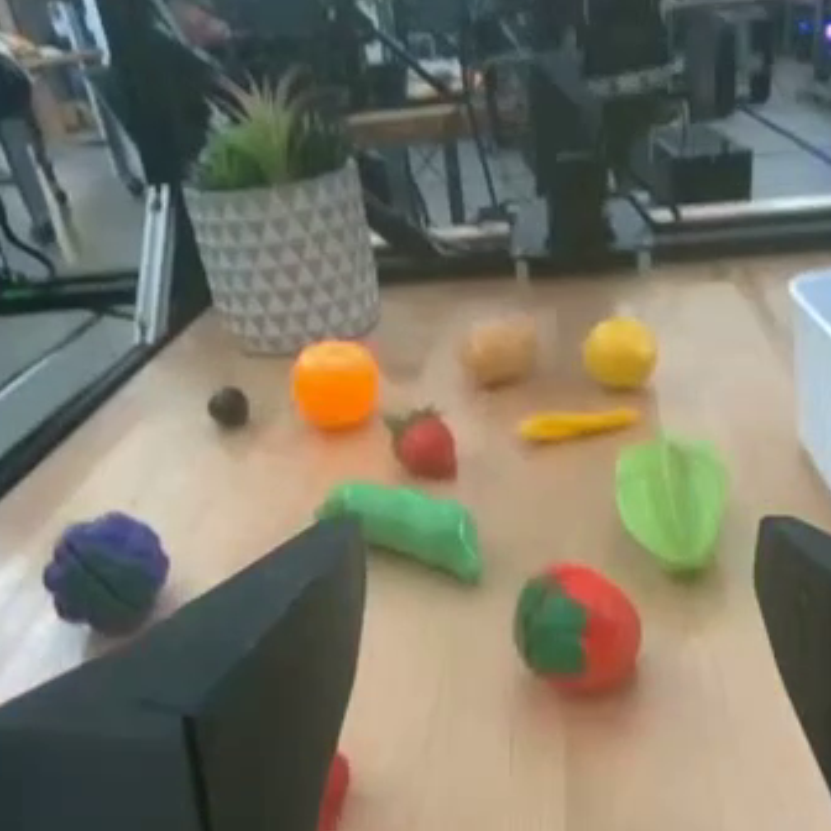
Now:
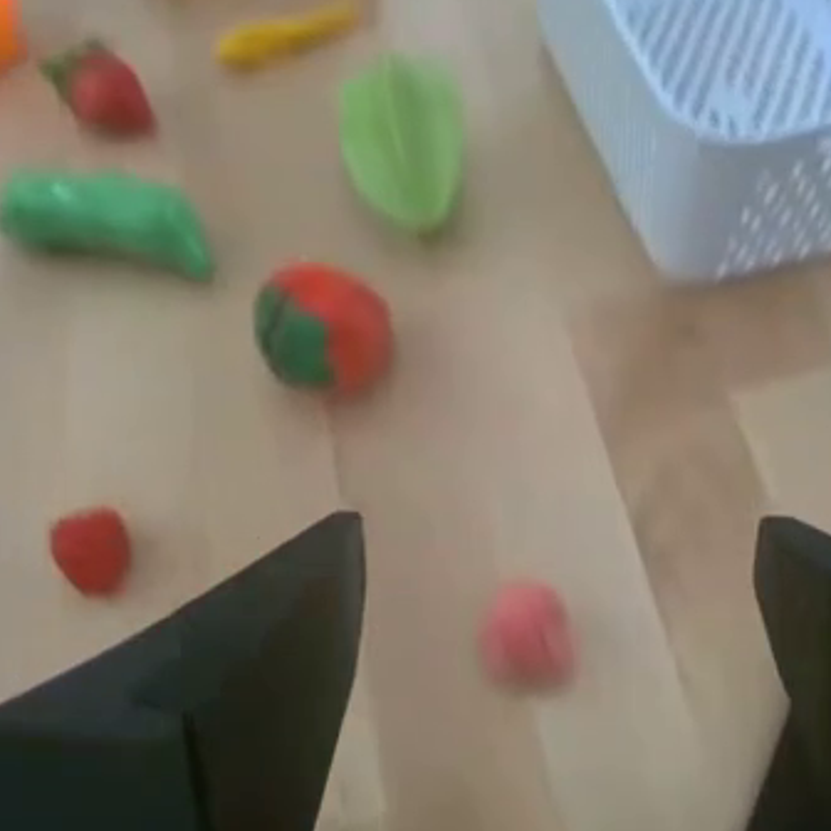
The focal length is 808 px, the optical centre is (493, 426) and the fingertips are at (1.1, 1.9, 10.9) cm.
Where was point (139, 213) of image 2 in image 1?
[434, 514]
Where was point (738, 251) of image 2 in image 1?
out of view
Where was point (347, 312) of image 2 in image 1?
[606, 608]
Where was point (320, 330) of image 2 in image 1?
[579, 614]
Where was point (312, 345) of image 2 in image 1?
[570, 627]
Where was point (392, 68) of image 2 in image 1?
[668, 445]
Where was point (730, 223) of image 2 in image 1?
out of view
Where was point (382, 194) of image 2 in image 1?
[646, 533]
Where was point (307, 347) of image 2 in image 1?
[565, 628]
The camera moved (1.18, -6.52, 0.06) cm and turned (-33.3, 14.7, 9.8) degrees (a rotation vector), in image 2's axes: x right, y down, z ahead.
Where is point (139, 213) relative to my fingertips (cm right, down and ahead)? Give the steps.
Same point in image 1: (434, 514)
Lens distortion: small
Corrected for the turn = (434, 514) rotated by (33.3, -14.7, -9.8) degrees = (165, 35)
Shift in y = 35 - 213 = -178 px
Pixels from centre = 35 - 426 = -391 px
Depth = (focal length * move down - pixels from centre * move ahead) / shift = (808 * (-6.52) - (-391) * 0.06) / (-178) = (-5268.16 - (-23.46)) / (-178) = -5244.7 / (-178) = 29.5 cm
Right of the camera = (x - centre x) * depth / focal length = (139 - 493) * 29.5 / 808 = -12.9 cm
Down from the camera = (y - centre y) * depth / focal length = (213 - 426) * 29.5 / 808 = -7.8 cm
Offset = (right, down, depth) - fingertips = (-12.9, -7.8, 29.5) - (1.1, 1.9, 10.9) = (-14.0, -9.7, 18.6) cm
Would closing now pinch that exact spot? no
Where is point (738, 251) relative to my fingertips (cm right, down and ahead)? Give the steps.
Same point in image 1: out of view, so can't triangulate
Estimated depth ~ 28.3 cm
Right of the camera = (x - centre x) * depth / focal length = (738 - 493) * 28.3 / 808 = 8.6 cm
Down from the camera = (y - centre y) * depth / focal length = (251 - 426) * 28.3 / 808 = -6.1 cm
Offset = (right, down, depth) - fingertips = (8.6, -6.1, 28.3) - (1.1, 1.9, 10.9) = (7.5, -8.0, 17.4) cm
Would closing now pinch that exact spot? no
